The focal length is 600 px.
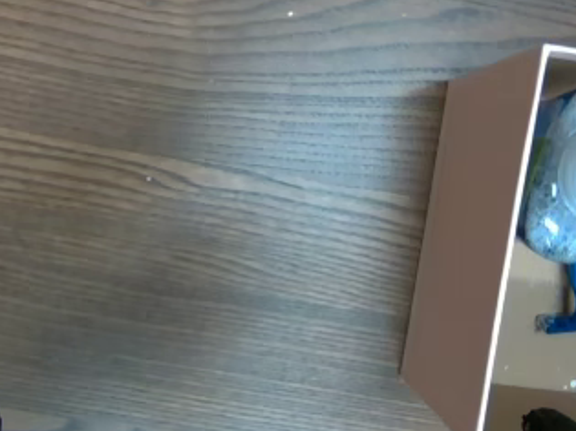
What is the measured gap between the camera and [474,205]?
0.975 feet

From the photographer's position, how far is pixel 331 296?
35.7cm

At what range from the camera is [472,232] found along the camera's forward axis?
295mm

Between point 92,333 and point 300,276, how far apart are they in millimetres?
126

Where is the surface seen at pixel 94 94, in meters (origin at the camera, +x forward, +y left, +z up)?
(0.330, 0.109, 0.068)

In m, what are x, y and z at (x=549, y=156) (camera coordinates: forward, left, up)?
(0.262, -0.113, 0.026)

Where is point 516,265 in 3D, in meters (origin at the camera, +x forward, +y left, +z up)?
(0.371, -0.141, -0.031)

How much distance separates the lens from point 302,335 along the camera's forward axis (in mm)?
356

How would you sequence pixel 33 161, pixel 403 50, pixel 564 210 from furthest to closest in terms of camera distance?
pixel 403 50 > pixel 33 161 > pixel 564 210

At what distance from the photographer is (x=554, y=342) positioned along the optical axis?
378 millimetres

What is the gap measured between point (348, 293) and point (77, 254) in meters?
0.160

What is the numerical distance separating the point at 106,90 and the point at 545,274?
28.6 centimetres

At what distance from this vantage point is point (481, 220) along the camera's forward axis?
286 mm

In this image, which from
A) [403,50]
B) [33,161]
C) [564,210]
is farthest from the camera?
[403,50]

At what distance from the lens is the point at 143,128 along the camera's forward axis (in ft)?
1.100

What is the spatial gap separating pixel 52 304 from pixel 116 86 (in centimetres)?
12.9

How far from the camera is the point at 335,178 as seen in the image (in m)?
0.352

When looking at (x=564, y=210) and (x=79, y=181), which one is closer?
(x=564, y=210)

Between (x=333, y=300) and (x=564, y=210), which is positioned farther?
(x=333, y=300)

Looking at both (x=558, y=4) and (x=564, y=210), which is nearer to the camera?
(x=564, y=210)

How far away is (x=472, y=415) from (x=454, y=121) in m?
0.158

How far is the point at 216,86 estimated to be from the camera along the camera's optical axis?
33.9cm

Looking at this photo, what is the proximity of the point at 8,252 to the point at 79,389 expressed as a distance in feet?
0.293
